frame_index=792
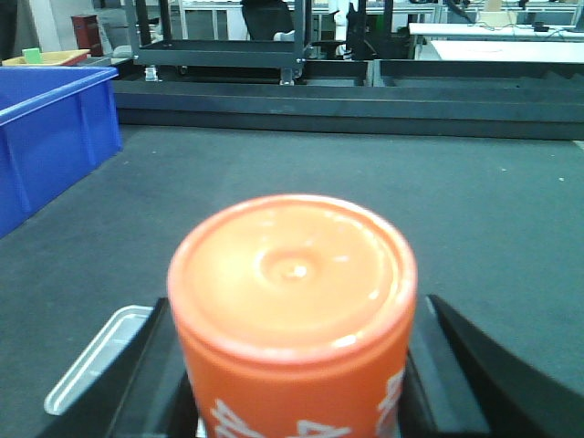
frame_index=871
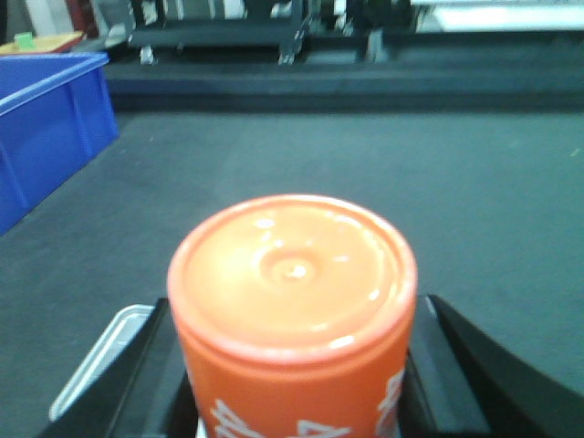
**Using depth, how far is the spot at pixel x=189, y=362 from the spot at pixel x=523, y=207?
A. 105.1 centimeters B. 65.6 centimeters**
B

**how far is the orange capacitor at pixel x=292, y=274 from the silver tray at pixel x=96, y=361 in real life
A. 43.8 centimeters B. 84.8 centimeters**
A

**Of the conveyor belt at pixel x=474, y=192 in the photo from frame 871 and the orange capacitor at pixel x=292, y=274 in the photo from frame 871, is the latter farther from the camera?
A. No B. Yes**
A

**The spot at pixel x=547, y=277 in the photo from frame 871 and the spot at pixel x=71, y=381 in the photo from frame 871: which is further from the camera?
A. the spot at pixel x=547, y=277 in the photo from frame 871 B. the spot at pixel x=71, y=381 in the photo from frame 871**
A

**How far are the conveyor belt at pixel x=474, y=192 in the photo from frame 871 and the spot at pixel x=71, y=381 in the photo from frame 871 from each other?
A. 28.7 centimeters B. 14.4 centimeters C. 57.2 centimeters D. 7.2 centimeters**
C

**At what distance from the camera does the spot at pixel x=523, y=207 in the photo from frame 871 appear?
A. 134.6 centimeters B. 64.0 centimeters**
B

